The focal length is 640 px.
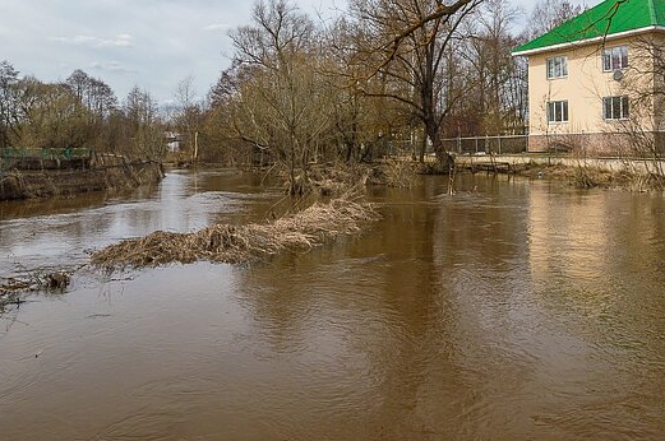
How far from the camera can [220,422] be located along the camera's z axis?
163 inches

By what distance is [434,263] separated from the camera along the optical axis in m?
8.83

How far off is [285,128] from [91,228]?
6650mm

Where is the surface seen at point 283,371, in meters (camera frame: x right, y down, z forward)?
(-0.30, 1.06, 4.95)

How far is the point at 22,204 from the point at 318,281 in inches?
672

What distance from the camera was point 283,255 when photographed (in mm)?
9903

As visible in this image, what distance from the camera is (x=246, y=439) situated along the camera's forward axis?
3.89 metres

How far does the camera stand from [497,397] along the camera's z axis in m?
4.16

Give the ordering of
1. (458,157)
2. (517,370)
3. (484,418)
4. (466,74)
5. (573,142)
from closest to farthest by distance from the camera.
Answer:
(484,418)
(517,370)
(573,142)
(458,157)
(466,74)

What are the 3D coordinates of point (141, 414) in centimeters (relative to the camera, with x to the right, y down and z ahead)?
(-112, 115, 438)

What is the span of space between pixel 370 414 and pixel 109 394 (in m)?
1.84

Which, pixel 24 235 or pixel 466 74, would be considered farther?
pixel 466 74

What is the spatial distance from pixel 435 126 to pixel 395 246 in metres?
18.4

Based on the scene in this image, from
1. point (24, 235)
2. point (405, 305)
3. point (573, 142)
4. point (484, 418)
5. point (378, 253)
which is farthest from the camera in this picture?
point (573, 142)

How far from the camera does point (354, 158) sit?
2956 cm

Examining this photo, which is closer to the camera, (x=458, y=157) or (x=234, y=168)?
(x=458, y=157)

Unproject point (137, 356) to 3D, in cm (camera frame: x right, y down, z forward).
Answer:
(-148, 102, 557)

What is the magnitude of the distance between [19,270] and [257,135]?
14.0 meters

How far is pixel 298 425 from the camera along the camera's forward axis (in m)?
4.03

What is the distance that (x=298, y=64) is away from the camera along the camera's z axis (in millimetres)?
21472

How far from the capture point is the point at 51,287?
8.45 meters

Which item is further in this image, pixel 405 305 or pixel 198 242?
pixel 198 242

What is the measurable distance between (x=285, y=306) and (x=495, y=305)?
2.14m
